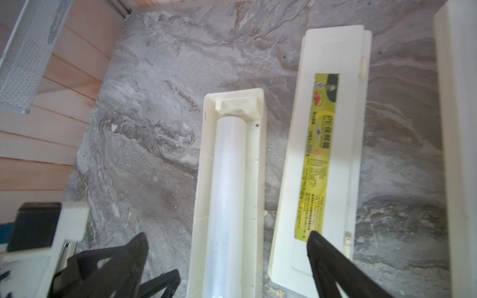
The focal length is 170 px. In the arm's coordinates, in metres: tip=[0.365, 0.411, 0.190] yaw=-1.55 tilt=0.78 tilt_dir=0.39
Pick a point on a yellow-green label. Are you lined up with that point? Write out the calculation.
Yellow-green label: pixel (313, 176)
Spot straight below the gripper: (268, 211)
Error right in the picture ~ 0.068 m
Error up in the picture ~ 0.049 m
Picture right, in the arm's axes = (cos(yaw), sin(yaw)) = (cos(-1.55), sin(-1.55)) = (0.021, -1.000)
Picture up, in the arm's axes = (-sin(yaw), cos(yaw)) = (1.000, 0.021)
Move = error right * picture right + error up * picture up = 0.068 * (0.021, -1.000) + 0.049 * (1.000, 0.021) = (0.050, -0.067) m
New position = tip + move = (0.365, 0.411) + (0.050, -0.067) = (0.415, 0.344) m
Length of the move = sqrt(0.050**2 + (-0.067)**2) = 0.084 m
Lined up (within 0.02 m)? 0.084 >= 0.02, so no
